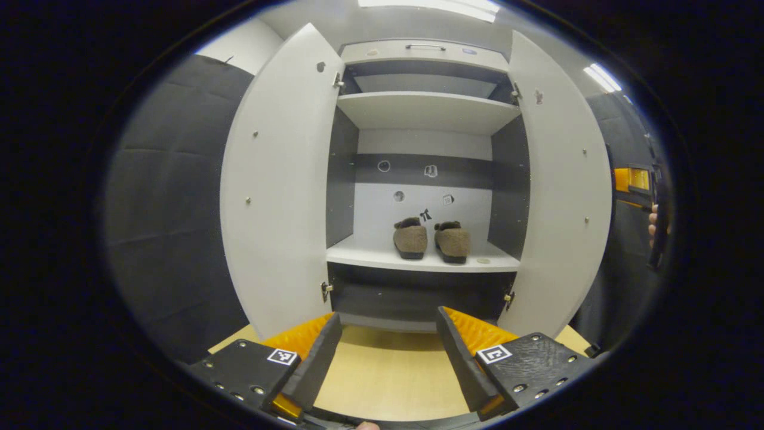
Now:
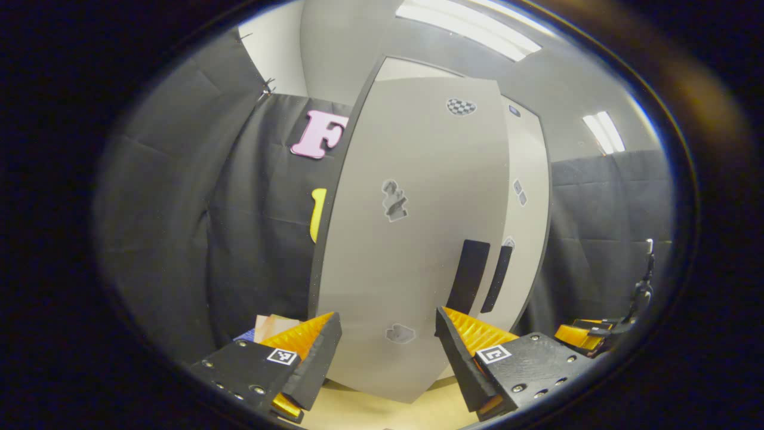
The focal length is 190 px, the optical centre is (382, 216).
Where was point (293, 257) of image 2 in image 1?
hidden
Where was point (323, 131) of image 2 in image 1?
hidden
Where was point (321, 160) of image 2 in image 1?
hidden
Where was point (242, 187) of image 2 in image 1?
hidden
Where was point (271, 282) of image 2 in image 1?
hidden
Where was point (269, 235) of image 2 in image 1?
hidden
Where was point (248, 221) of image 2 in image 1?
hidden
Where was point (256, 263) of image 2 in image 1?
hidden
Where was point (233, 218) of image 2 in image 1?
hidden
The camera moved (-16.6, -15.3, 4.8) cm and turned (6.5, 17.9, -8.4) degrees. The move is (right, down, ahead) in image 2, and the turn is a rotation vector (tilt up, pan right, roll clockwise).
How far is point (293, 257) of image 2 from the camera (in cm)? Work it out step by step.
In image 1: hidden, so can't triangulate
Depth ~ 81.1 cm
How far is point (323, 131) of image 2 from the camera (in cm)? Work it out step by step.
In image 1: hidden, so can't triangulate
Depth ~ 89.4 cm
